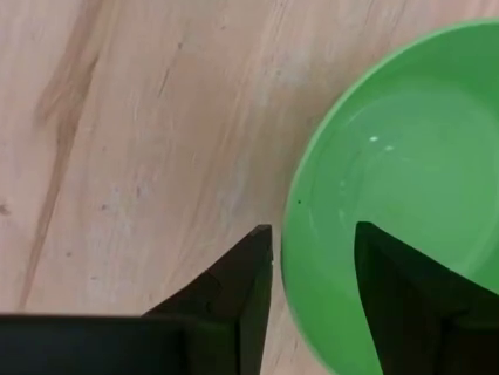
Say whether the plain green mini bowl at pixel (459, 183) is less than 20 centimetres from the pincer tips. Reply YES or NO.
YES
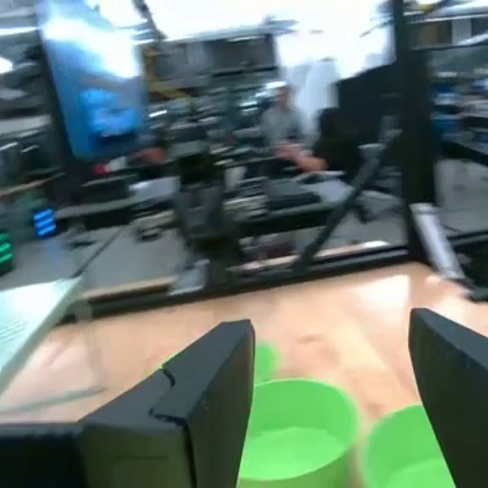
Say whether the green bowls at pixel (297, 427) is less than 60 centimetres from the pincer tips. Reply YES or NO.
YES
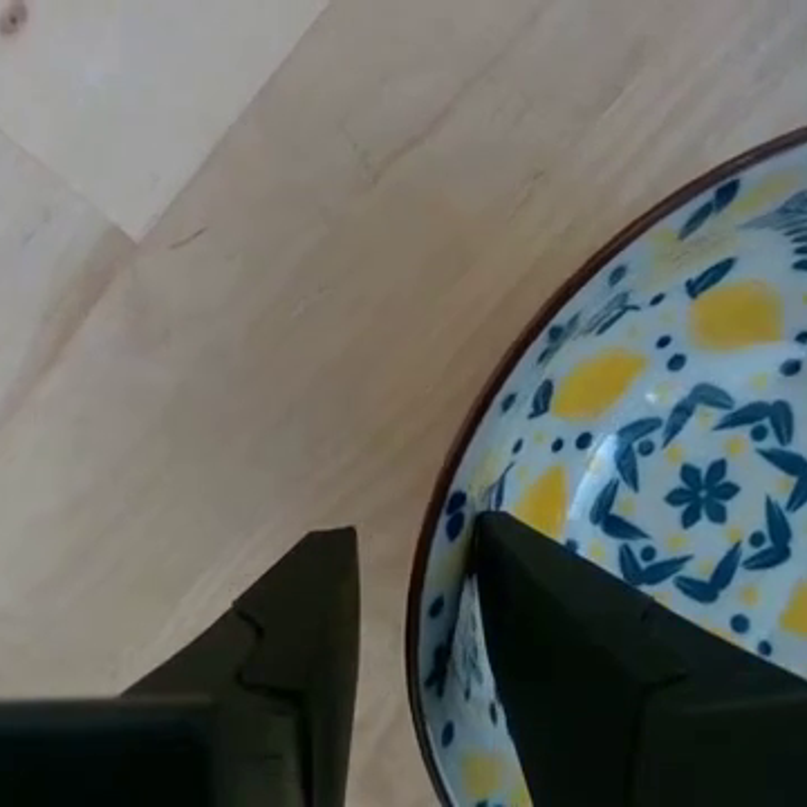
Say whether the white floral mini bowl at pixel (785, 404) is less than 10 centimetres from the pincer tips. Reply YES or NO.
YES
